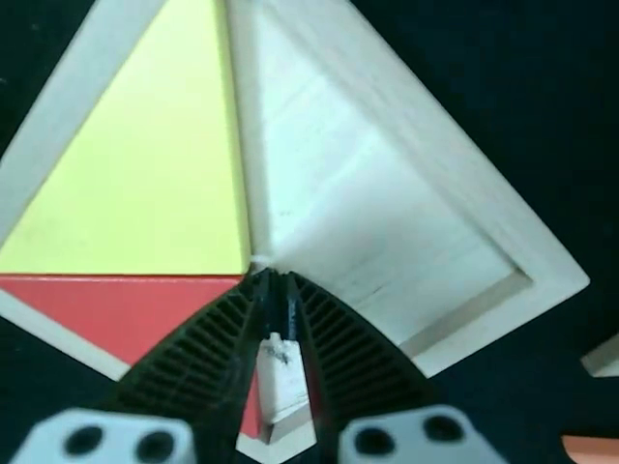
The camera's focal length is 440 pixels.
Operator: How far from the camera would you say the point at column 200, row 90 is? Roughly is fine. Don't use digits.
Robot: ten centimetres
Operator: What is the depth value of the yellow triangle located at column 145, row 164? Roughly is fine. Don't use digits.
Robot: eleven centimetres
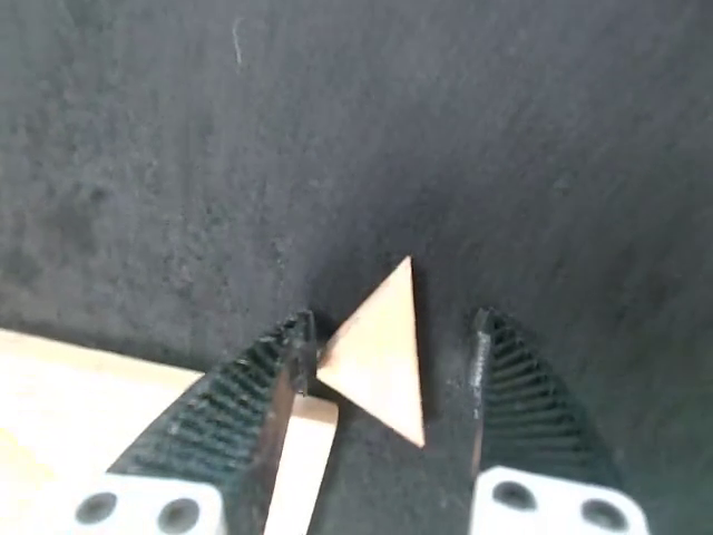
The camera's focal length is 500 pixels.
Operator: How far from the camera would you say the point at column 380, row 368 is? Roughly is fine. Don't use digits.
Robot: twelve centimetres
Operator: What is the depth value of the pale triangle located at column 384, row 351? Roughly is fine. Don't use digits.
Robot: twelve centimetres
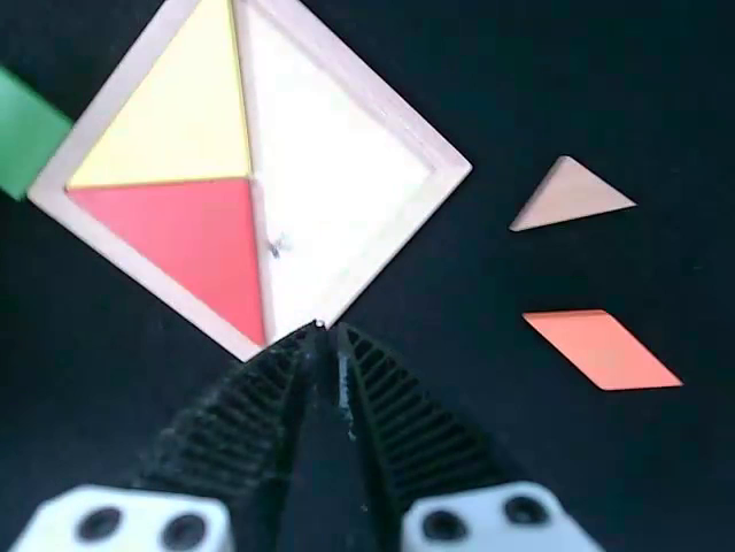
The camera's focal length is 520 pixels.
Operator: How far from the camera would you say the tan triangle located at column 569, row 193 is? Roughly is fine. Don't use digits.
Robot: twenty-one centimetres
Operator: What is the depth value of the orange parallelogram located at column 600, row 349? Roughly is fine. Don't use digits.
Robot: twenty-three centimetres
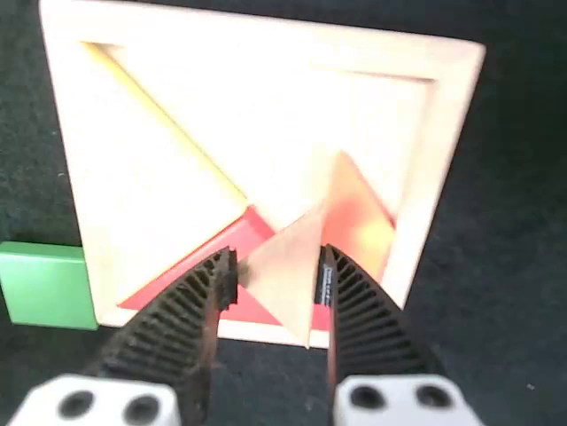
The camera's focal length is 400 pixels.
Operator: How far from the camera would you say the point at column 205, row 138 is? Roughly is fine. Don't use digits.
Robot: fourteen centimetres
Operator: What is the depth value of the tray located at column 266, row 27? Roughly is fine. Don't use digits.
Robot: twelve centimetres
